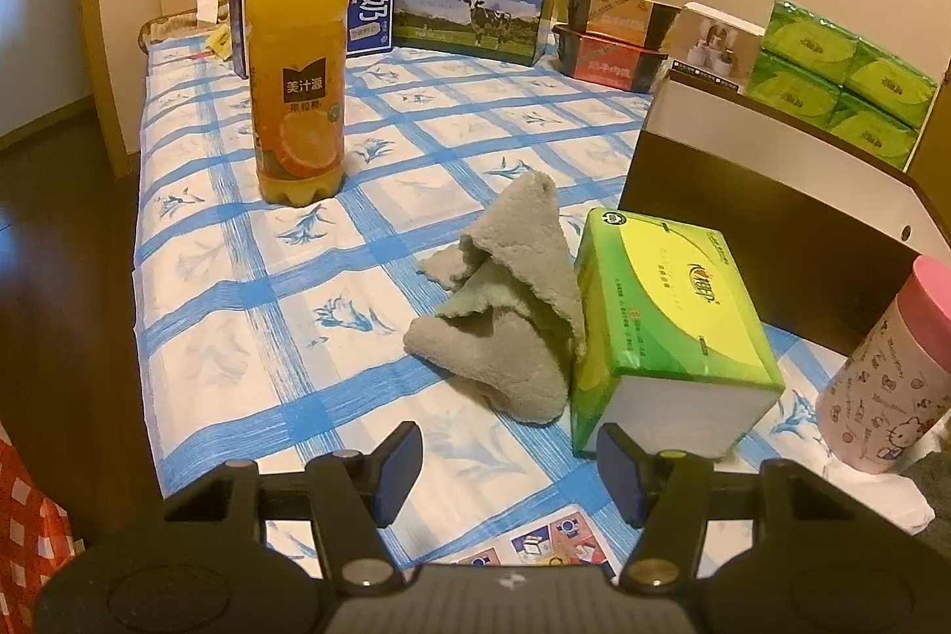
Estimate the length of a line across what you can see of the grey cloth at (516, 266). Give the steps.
Physical size ≈ 12.6 cm
Opposite edges: (476, 381), (549, 177)
Size in pixels = √((549 − 476)² + (381 − 177)²) = 217 px
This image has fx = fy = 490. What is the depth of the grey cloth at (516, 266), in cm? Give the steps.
Distance from the camera = focal length × physical size ÷ size in pixels = 490 × 12.6 ÷ 217 = 28.5 cm
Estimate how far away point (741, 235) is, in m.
0.333
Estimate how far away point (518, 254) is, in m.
0.255
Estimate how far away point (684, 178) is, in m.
0.326
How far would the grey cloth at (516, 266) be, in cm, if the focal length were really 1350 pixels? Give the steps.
Distance from the camera = focal length × physical size ÷ size in pixels = 1350 × 12.6 ÷ 217 = 78.4 cm
